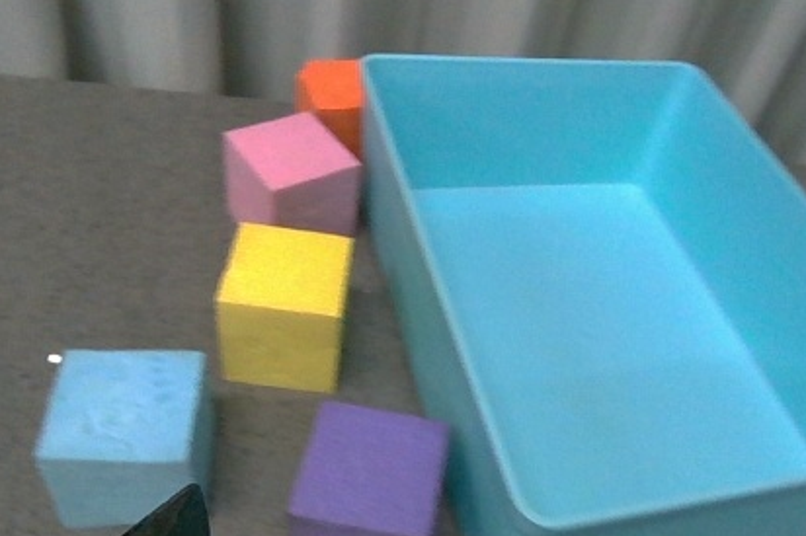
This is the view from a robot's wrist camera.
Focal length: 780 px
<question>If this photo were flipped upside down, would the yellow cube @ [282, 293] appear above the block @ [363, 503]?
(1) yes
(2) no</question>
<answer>(2) no</answer>
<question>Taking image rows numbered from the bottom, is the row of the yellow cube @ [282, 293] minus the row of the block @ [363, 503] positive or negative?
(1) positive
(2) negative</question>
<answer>(1) positive</answer>
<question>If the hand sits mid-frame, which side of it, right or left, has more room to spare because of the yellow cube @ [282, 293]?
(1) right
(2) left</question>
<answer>(1) right</answer>
